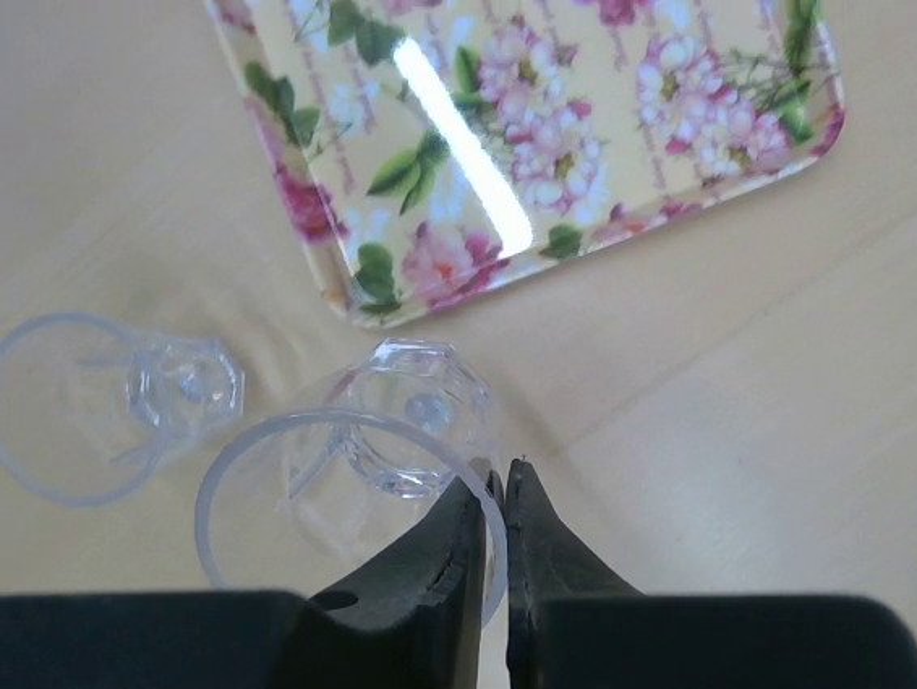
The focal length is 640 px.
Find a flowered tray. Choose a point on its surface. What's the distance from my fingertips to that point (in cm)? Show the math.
Where the fingertips would meet: at (499, 476), depth ≈ 14.9 cm
Flowered tray: at (462, 146), depth ≈ 25.6 cm
Forward = object depth - fingertip depth = 25.6 - 14.9 = 10.7 cm
Right of the fingertips ≈ -1.8 cm
Down from the fingertips ≈ -11.8 cm
Straight-line distance = √(forward² + right² + down²) = √(10.7² + (-1.8)² + (-11.8)²) = 16.0 cm
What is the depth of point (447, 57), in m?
0.252
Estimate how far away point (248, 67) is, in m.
0.251
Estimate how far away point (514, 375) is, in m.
0.269
